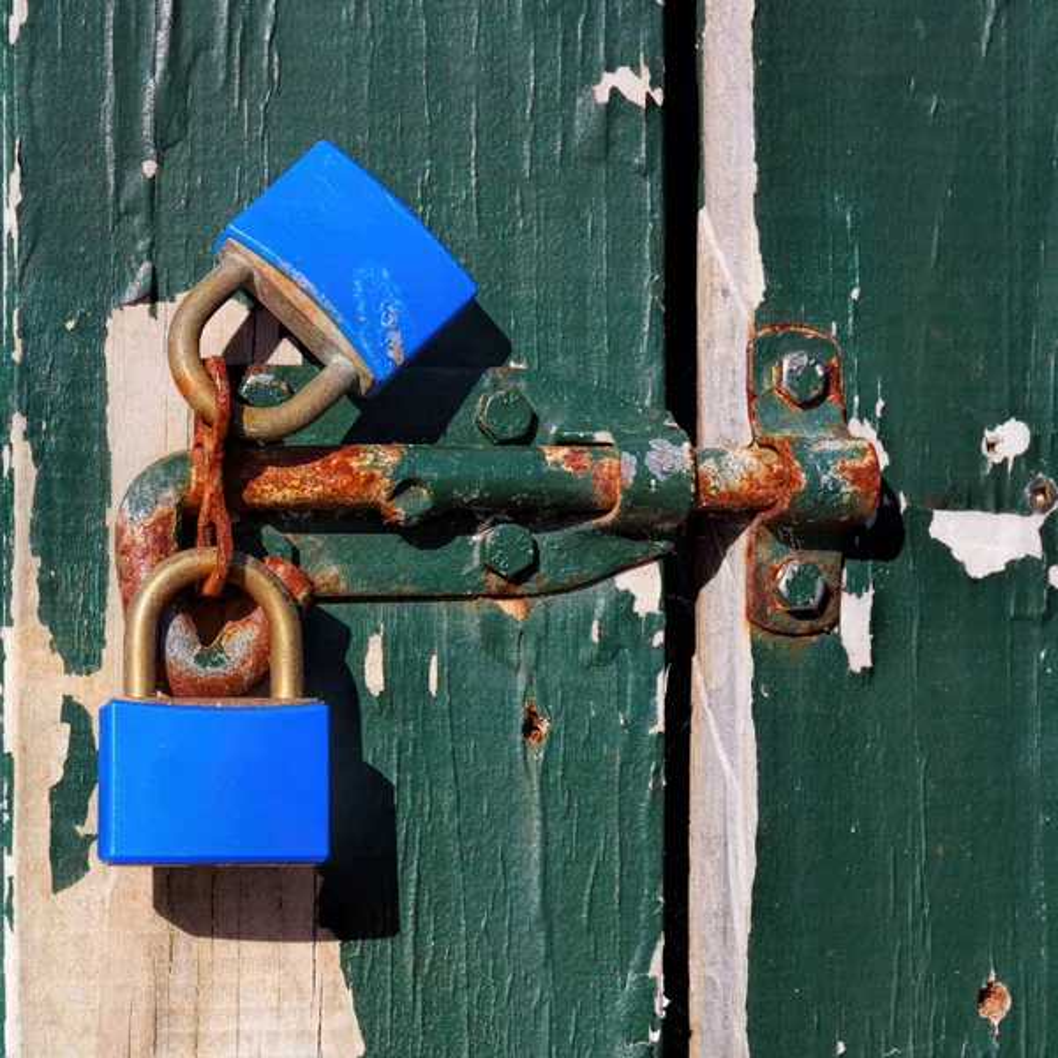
1. is the camera less than 810 mm away from the metal chain
Return JSON.
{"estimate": true}
2. Compute the depth of the bolt keeper plate at (826,485) in camera coordinates. Report lengths in mm. Roughly is fine. Return JSON.
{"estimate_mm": 557}
3. Please tell me the depth of the blue padlock at (212,746) as seen from the camera. Report lengths in mm. Roughly is fine. Return JSON.
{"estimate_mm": 511}
4. How far is the rusty metal latch from where the picture was taken in mm? Roughly is fine. Return JSON.
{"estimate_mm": 552}
